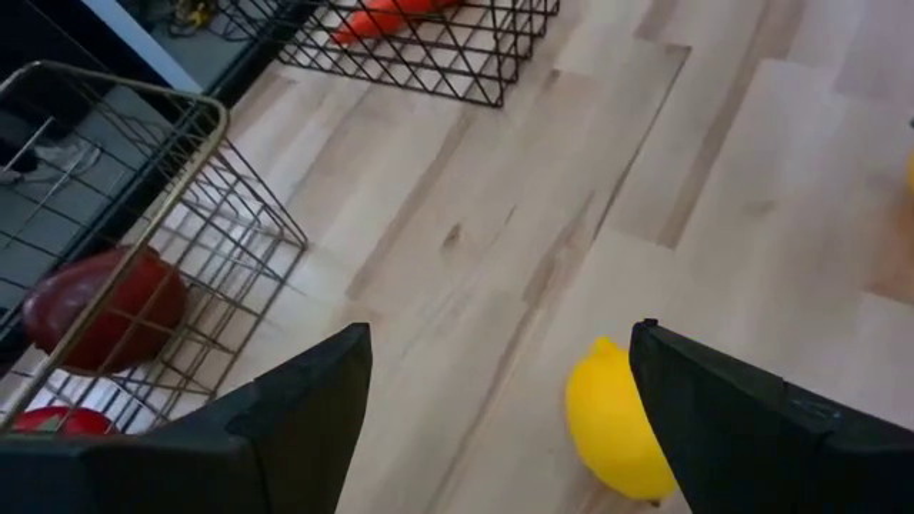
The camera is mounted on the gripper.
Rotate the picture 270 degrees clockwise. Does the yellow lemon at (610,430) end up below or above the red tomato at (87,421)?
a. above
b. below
a.
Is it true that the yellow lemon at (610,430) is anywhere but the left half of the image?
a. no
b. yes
b.
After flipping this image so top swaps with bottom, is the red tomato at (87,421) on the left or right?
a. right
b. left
b.
